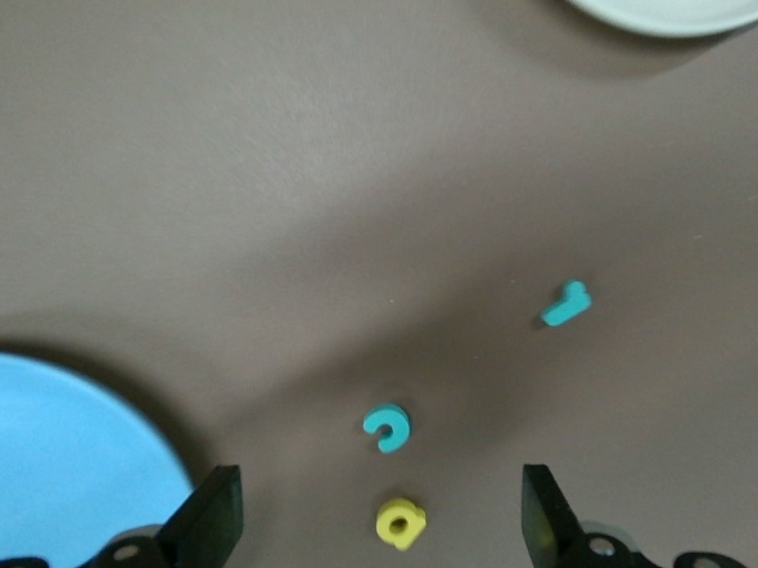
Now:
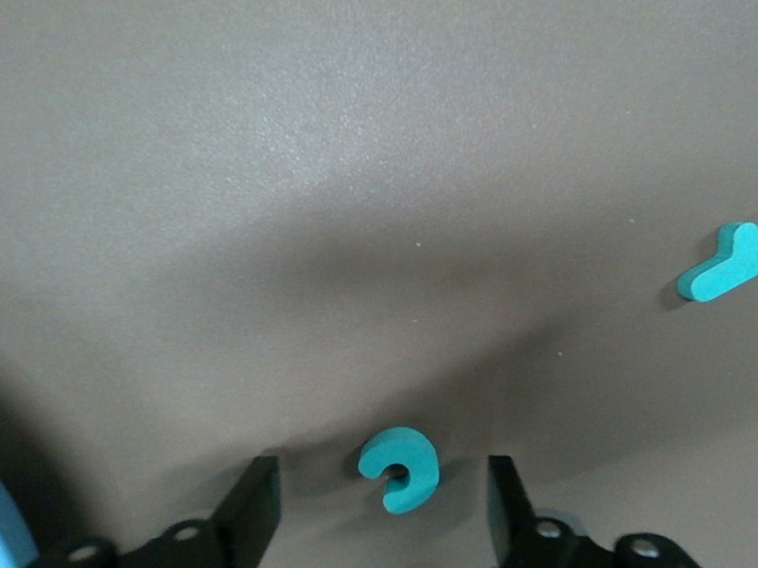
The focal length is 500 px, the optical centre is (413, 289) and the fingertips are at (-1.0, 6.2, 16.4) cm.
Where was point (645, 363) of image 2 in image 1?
[524, 360]
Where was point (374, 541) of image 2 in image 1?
[373, 468]
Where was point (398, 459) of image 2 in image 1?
[386, 421]
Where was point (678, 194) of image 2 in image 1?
[537, 265]
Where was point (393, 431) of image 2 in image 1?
[383, 405]
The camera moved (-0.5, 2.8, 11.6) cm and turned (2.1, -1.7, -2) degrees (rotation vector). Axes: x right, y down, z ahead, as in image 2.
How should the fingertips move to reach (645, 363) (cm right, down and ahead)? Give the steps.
Same point in image 1: (524, 360)
Lens distortion: small
Corrected for the turn = (524, 360) rotated by (-2.1, 1.7, 2) degrees = (537, 384)
Shift in x = 537 - 645 = -108 px
Pixels from centre = 537 - 413 = 124 px
Depth = (focal length * move right - pixels from centre * move ahead) / shift = (500 * (-0.5) - 124 * 11.6) / (-108) = (-250 - 1438.4) / (-108) = -1688.4 / (-108) = 15.6 cm
Right of the camera = (x - centre x) * depth / focal length = (645 - 413) * 15.6 / 500 = 7.2 cm
Down from the camera = (y - centre y) * depth / focal length = (363 - 289) * 15.6 / 500 = 2.3 cm
Offset = (right, down, depth) - fingertips = (7.2, 2.3, 15.6) - (-1.0, 6.2, 16.4) = (8.2, -3.9, -0.8) cm
If I closed now, would that point be between the fingertips? no
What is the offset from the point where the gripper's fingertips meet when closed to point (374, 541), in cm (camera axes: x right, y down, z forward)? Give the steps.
Same point in image 1: (373, 468)
Lens distortion: small
Corrected for the turn = (373, 468) rotated by (-2.1, 1.7, 2) degrees = (381, 487)
Shift in y = 487 - 541 = -54 px
Pixels from centre = 487 - 289 = 198 px
Depth = (focal length * move down - pixels from centre * move ahead) / shift = (500 * 2.8 - 198 * 11.6) / (-54) = (1400 - 2296.8) / (-54) = -896.8 / (-54) = 16.6 cm
Right of the camera = (x - centre x) * depth / focal length = (374 - 413) * 16.6 / 500 = -1.3 cm
Down from the camera = (y - centre y) * depth / focal length = (541 - 289) * 16.6 / 500 = 8.4 cm
Offset = (right, down, depth) - fingertips = (-1.3, 8.4, 16.6) - (-1.0, 6.2, 16.4) = (-0.3, 2.2, 0.2) cm
If I closed now, would that point be between the fingertips? no
